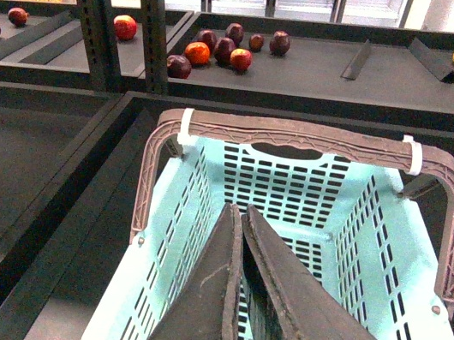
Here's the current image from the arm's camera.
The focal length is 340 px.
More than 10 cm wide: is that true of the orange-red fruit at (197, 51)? no
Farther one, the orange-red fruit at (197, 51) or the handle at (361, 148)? It's the orange-red fruit.
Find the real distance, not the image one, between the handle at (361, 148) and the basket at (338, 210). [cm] Best guess: 27.6 cm.
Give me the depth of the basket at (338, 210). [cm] 53.4 cm.
